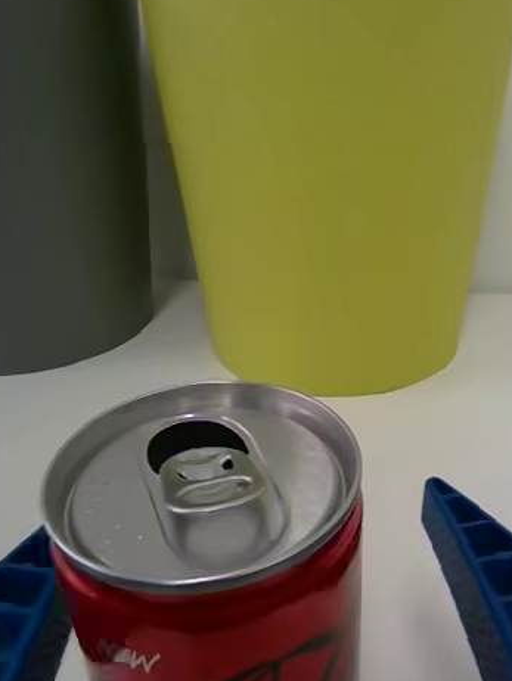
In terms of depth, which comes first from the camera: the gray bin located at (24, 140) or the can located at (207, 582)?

the can

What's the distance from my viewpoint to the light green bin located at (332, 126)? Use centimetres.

24.3 cm

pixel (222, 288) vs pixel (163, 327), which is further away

pixel (163, 327)

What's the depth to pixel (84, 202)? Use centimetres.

33.4 cm

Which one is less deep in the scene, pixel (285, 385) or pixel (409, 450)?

pixel (409, 450)

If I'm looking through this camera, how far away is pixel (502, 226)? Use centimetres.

41.5 cm

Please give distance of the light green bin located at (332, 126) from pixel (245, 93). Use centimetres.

3.9 cm

